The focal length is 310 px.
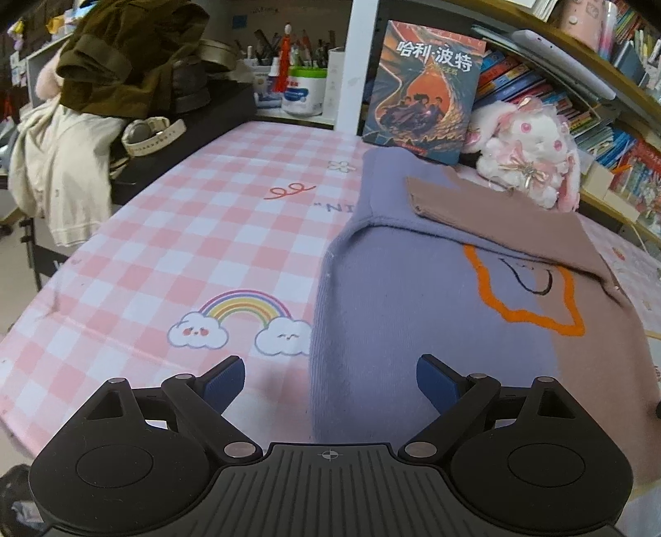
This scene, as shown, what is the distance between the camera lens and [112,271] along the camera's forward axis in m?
0.215

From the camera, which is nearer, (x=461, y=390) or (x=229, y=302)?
(x=461, y=390)

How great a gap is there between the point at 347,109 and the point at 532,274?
401 millimetres

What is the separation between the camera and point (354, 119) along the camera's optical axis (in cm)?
48.1

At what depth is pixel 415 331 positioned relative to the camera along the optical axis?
20.7 cm

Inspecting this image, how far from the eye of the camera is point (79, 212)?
1.037 ft

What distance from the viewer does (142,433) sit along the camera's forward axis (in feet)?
0.189

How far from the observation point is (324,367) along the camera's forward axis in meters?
0.171

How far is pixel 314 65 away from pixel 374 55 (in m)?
0.217

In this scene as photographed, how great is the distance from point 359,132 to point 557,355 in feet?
1.527

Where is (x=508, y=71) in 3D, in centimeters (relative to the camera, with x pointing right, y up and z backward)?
(33.9, 41.1, -41.4)

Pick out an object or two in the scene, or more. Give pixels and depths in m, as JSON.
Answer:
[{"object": "upright book", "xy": [425, 86], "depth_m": 0.398}, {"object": "sweater", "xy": [413, 289], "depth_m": 0.236}, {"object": "pink checked tablecloth", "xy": [186, 247], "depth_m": 0.246}]

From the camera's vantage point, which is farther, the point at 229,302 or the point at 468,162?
the point at 468,162

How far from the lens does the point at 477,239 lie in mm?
281

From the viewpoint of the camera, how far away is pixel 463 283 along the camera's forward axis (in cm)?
24.5

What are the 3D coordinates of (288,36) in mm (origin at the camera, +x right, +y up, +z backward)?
(-77, 445, -416)

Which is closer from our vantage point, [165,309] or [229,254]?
[165,309]

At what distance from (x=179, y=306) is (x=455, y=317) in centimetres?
20.3
